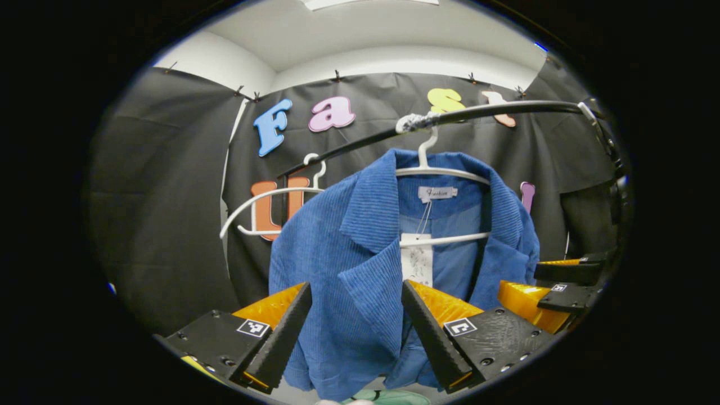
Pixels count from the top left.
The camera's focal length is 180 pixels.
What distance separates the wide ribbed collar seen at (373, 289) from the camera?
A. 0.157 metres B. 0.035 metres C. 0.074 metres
A.
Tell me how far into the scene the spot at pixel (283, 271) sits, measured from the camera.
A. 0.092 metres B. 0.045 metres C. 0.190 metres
C.
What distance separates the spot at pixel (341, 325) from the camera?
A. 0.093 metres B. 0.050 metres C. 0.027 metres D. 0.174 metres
D.
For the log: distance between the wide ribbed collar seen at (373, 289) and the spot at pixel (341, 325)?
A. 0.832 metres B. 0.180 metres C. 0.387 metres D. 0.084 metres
D.
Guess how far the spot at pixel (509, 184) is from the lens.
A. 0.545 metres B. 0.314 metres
A.
